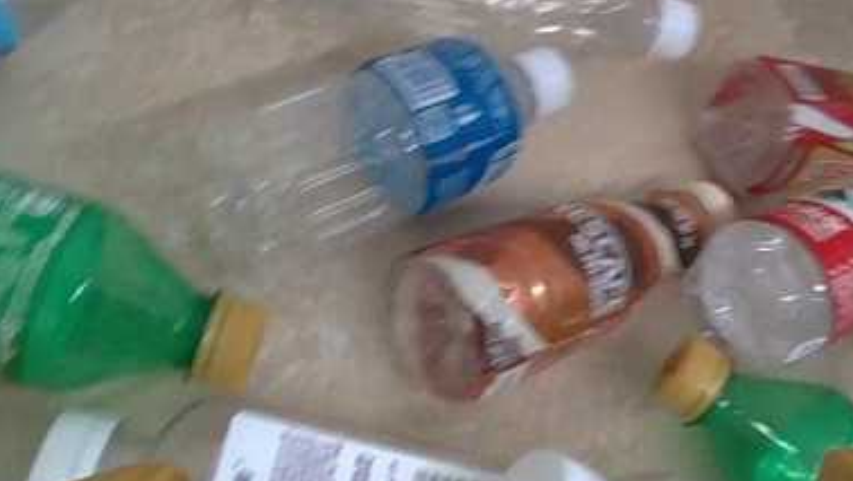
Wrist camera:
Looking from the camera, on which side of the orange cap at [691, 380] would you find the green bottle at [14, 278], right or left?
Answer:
left
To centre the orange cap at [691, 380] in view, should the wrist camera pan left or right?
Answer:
right
